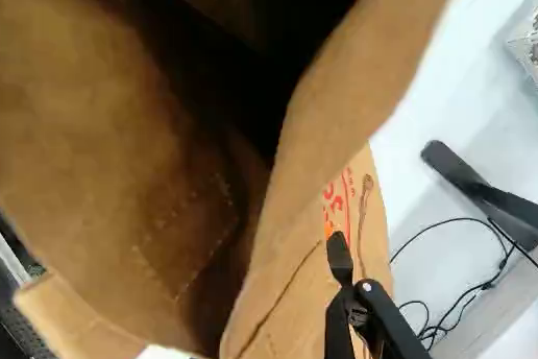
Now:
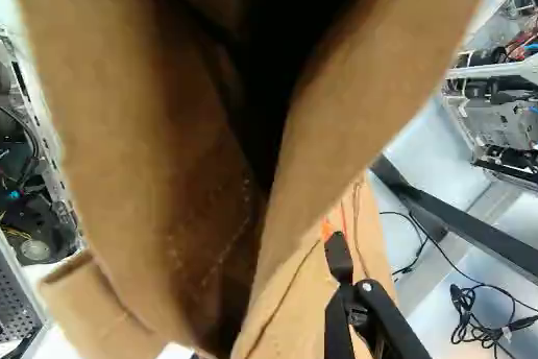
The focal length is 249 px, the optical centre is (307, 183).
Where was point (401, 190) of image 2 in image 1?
[478, 191]
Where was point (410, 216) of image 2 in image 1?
[490, 222]
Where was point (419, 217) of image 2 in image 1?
[502, 223]
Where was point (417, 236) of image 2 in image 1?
[500, 245]
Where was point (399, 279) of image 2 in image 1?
[478, 296]
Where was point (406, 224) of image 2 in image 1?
[485, 232]
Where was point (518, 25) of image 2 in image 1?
out of view
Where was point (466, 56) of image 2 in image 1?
out of view
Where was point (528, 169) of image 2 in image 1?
out of view
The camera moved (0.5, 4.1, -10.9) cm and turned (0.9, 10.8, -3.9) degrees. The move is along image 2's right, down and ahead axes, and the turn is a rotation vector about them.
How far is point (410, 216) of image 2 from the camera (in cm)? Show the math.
Match in image 1: (490, 222)
Lens distortion: small
Without the rotation = (490, 222) rotated by (-0.9, -10.8, 3.9) degrees = (423, 231)
Shift in y = 231 − 216 = 15 px
Pixels from centre = 231 − 183 = 48 px
Depth = (focal length × move down − pixels from centre × move ahead) ÷ shift = (249 × 4.1 − 48 × (-10.9)) ÷ 15 = (1020.9 − (-523.2)) ÷ 15 = 1544.1 ÷ 15 = 102.9 cm
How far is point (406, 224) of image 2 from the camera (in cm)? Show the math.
Match in image 1: (485, 232)
Lens distortion: small
Without the rotation = (485, 232) rotated by (-0.9, -10.8, 3.9) degrees = (419, 240)
Shift in y = 240 − 224 = 16 px
Pixels from centre = 240 − 183 = 57 px
Depth = (focal length × move down − pixels from centre × move ahead) ÷ shift = (249 × 4.1 − 57 × (-10.9)) ÷ 16 = (1020.9 − (-621.3)) ÷ 16 = 1642.2 ÷ 16 = 102.6 cm
